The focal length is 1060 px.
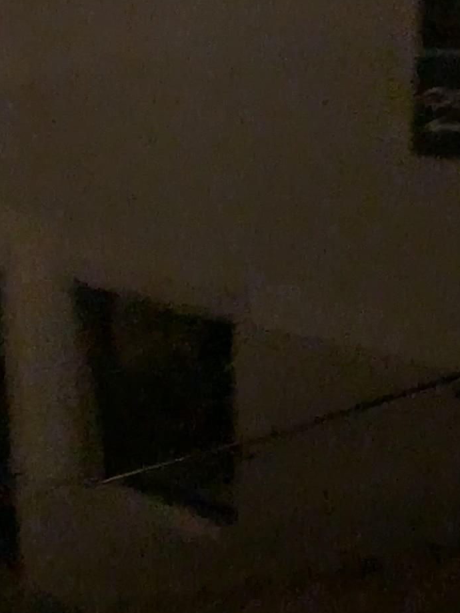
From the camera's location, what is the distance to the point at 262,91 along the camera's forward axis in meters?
4.77

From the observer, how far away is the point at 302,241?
4882mm

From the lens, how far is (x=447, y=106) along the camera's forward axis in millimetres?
4224

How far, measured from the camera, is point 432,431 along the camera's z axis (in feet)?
15.4

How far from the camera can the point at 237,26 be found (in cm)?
475

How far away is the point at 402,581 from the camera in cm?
453

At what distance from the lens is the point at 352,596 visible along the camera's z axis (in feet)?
14.9

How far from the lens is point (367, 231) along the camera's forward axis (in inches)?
182

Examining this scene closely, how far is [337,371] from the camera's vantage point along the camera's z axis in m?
4.97
